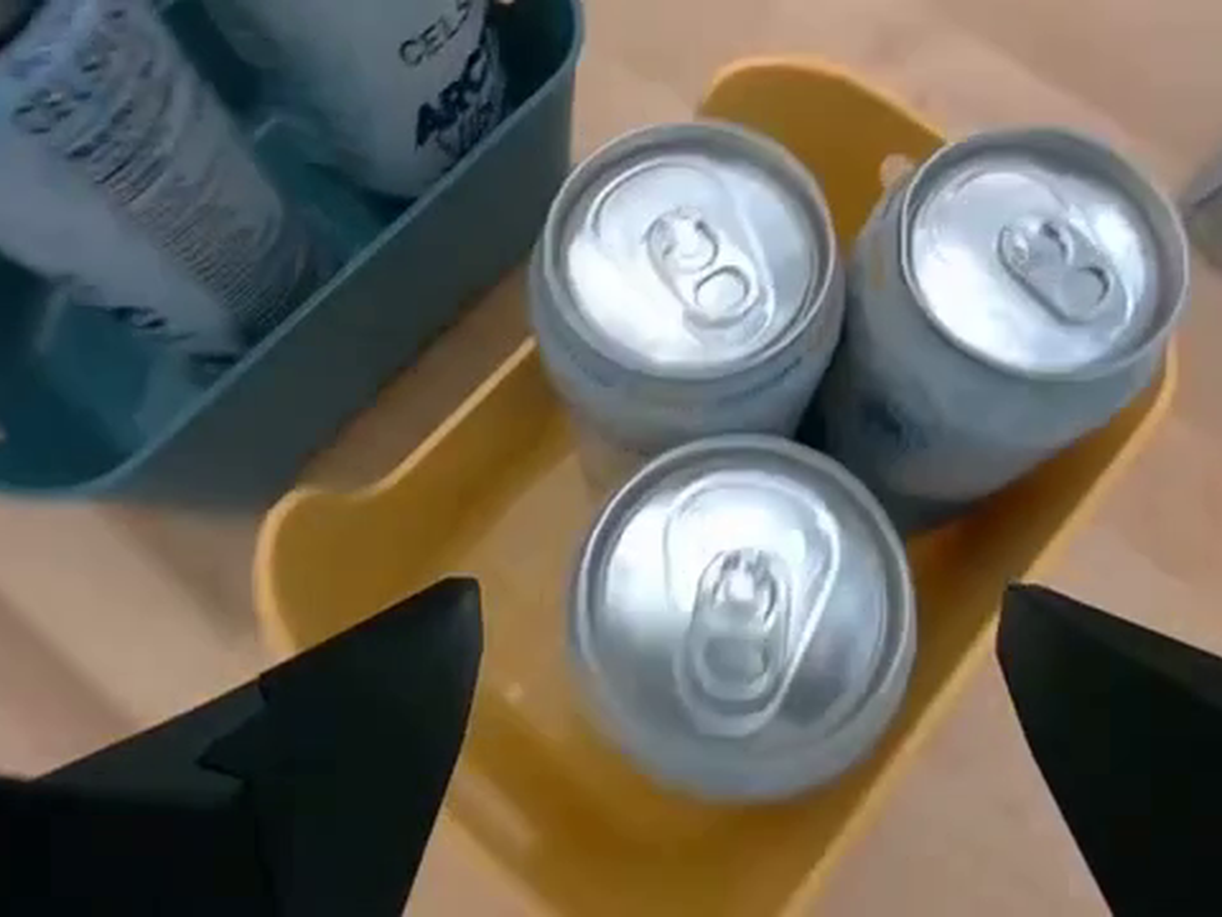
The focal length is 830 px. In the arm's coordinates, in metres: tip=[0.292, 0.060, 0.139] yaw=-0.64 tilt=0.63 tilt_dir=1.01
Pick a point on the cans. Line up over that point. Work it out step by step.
Cans: pixel (737, 612)
Where the gripper would land: (737, 620)
Offset right in the image ≈ 0.000 m
Offset up in the image ≈ 0.001 m
Image right, in the arm's axes = (cos(yaw), sin(yaw)) = (cos(-0.64), sin(-0.64)) = (0.802, -0.597)
Image up, in the arm's axes = (-sin(yaw), cos(yaw)) = (0.597, 0.802)
Move = offset right × image right + offset up × image up = 0.000 × (0.802, -0.597) + 0.001 × (0.597, 0.802) = (0.001, 0.001) m
New position = tip + move = (0.292, 0.060) + (0.001, 0.001) = (0.293, 0.061) m
Distance to move = √(0.001² + 0.001²) = 0.001 m
Lined up before the move (within 0.02 m)? 0.001 < 0.02, so yes
